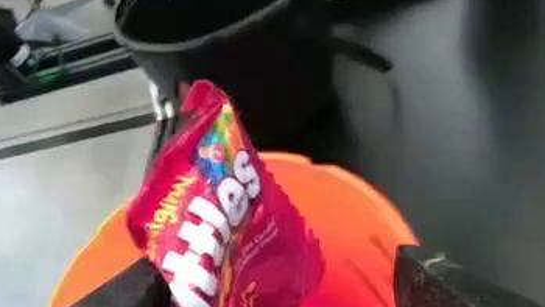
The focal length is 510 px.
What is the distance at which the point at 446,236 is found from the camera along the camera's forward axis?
345 millimetres

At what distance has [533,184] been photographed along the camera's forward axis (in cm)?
35.3

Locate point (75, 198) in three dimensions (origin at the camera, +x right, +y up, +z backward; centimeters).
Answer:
(-69.1, -15.8, -171.8)

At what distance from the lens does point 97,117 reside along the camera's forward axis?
2011 mm

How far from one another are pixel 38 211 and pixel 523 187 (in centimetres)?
171.5

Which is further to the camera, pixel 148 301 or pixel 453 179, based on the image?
pixel 453 179

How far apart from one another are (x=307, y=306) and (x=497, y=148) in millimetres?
193

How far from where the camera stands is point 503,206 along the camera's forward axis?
0.348 m

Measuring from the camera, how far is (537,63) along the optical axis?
1.398 ft

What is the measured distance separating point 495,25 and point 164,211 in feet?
1.473

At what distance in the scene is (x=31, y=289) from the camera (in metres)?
1.493

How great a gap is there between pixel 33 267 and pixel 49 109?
33.22 inches

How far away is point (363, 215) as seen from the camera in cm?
23.1

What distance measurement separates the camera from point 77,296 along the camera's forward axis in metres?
0.239

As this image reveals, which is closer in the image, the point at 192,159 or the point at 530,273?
the point at 192,159

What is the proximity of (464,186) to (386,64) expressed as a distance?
0.435 feet

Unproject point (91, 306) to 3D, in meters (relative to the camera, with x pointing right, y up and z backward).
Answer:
(-0.027, -0.023, -0.072)

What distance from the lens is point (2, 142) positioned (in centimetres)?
209.7

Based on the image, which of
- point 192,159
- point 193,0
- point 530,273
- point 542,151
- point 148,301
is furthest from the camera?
point 193,0

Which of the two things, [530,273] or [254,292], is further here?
[530,273]

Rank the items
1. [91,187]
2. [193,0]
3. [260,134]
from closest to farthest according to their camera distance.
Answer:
1. [260,134]
2. [193,0]
3. [91,187]

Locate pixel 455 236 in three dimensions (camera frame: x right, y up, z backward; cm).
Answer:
(12.1, -5.5, -34.3)

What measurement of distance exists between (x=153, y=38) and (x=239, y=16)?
0.091 meters
